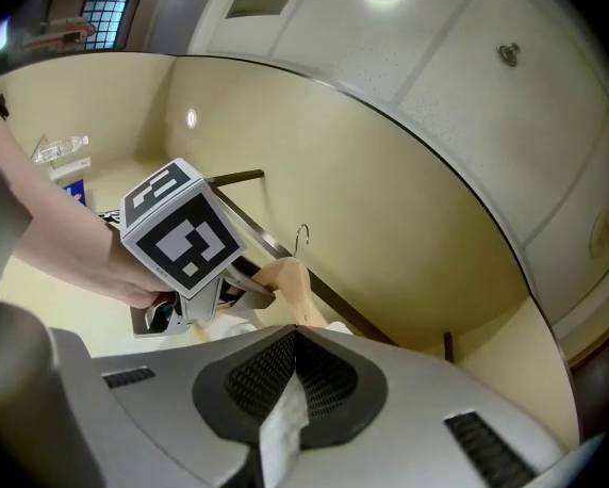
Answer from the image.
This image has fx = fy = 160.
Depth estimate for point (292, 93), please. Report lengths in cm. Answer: 32
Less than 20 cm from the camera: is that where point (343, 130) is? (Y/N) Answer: N
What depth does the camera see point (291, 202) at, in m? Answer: 0.47
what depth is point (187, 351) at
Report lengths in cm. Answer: 6
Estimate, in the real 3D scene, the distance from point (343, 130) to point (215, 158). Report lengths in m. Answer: 0.50
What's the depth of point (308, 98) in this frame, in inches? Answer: 12
